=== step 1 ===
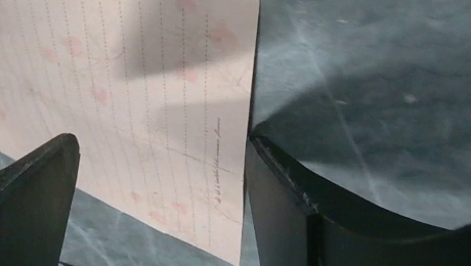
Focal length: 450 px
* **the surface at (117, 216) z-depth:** 24.0 cm
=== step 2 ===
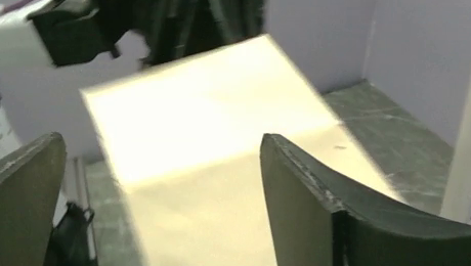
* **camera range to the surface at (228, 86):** 26.4 cm
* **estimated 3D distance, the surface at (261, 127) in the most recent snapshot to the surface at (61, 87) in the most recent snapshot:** 70.9 cm
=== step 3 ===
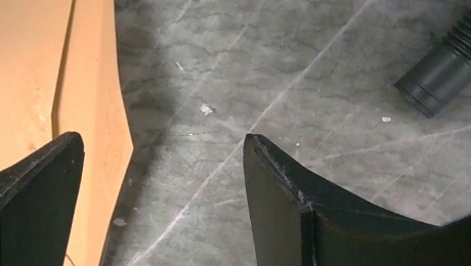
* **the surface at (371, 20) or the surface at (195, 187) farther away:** the surface at (195, 187)
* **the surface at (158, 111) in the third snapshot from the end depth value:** 16.5 cm
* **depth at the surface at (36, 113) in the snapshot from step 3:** 27.5 cm
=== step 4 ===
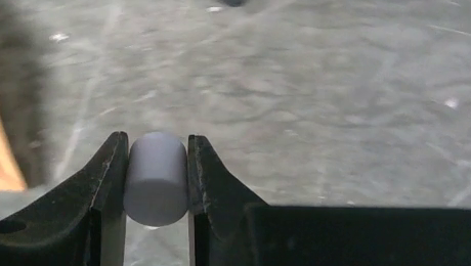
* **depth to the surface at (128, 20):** 24.3 cm
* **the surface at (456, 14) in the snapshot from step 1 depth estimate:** 9.9 cm
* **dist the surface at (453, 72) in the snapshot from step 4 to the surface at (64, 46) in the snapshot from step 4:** 21.8 cm
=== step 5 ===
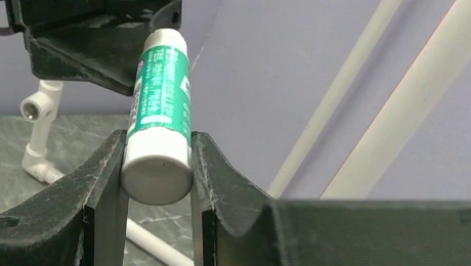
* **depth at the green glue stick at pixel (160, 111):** 13.0 cm
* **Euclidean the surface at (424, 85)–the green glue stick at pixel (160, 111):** 20.6 cm
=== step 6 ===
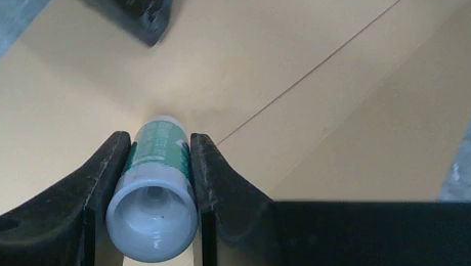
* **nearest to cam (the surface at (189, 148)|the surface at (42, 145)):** the surface at (189, 148)
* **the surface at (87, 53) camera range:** 16.0 cm
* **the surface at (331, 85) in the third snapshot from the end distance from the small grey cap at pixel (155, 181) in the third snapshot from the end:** 15.4 cm
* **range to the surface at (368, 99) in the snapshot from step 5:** 69.5 cm
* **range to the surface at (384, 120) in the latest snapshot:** 17.4 cm
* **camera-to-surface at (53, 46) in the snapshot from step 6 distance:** 15.8 cm
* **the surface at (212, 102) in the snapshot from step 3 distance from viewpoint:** 26.1 cm
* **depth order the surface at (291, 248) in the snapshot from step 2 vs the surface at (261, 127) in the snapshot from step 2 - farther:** the surface at (261, 127) in the snapshot from step 2
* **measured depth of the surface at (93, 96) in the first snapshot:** 17.7 cm
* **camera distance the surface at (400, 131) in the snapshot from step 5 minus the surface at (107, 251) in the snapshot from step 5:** 20.1 cm
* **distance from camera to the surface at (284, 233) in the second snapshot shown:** 12.1 cm
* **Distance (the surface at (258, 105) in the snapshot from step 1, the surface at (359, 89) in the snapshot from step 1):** 3.2 cm
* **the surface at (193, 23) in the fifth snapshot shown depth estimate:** 92.2 cm
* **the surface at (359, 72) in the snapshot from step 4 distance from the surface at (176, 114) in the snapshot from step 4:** 11.0 cm
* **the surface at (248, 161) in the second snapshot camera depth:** 24.3 cm
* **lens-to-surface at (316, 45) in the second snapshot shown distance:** 104.3 cm
